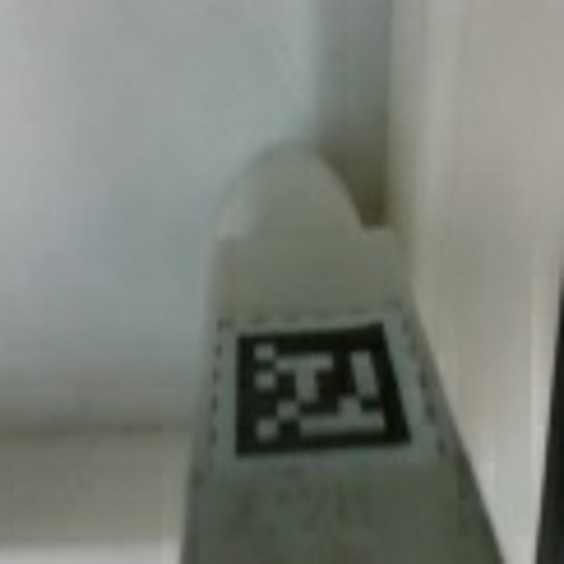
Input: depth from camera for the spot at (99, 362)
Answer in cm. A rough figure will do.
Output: about 15cm
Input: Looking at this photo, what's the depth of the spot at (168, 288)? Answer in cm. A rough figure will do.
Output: about 15cm
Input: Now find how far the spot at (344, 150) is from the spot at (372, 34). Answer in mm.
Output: about 14mm
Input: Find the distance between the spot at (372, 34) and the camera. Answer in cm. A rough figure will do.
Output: about 14cm
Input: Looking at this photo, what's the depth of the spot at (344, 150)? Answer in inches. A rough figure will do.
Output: about 6in
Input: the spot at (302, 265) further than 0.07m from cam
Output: yes
